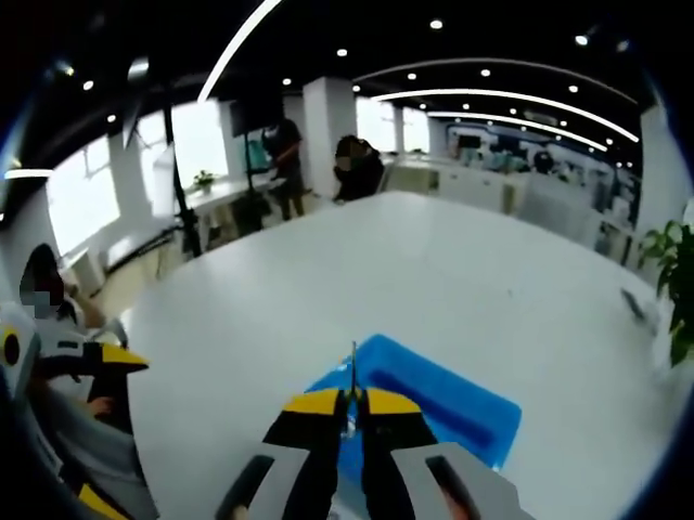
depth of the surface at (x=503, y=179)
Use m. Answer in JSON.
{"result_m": 1.79}
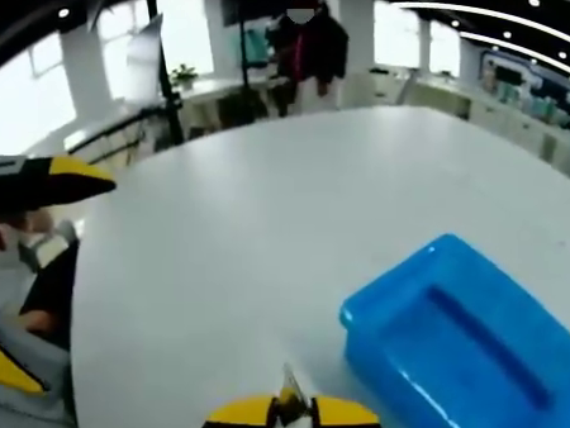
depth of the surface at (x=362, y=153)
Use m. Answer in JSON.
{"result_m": 0.46}
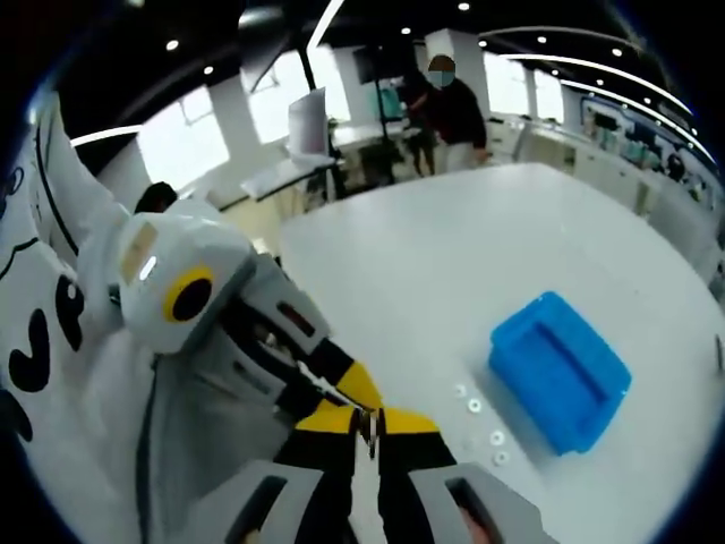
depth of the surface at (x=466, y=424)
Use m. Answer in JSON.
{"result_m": 0.21}
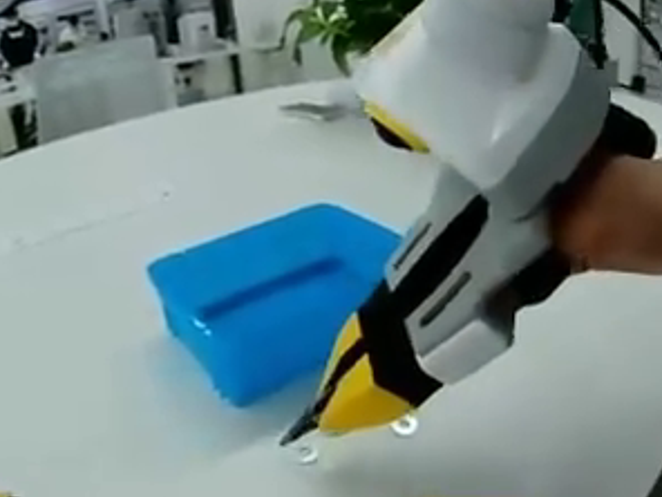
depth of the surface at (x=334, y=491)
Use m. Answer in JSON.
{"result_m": 0.22}
